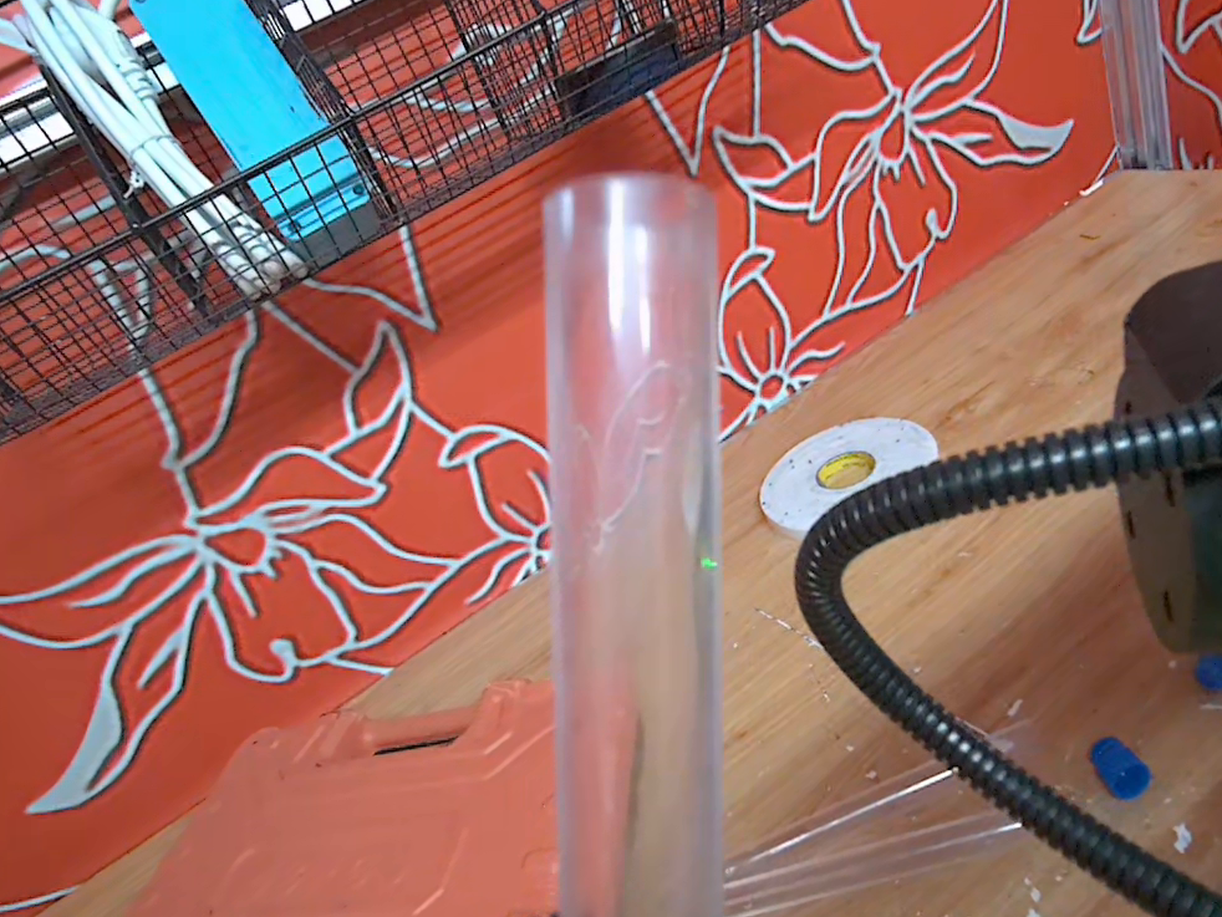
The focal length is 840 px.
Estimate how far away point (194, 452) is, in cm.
56.4
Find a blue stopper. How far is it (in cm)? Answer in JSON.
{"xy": [1121, 767], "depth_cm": 32.7}
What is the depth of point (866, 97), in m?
0.712
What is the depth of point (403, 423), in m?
0.620
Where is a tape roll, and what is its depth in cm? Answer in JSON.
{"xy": [839, 462], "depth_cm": 58.5}
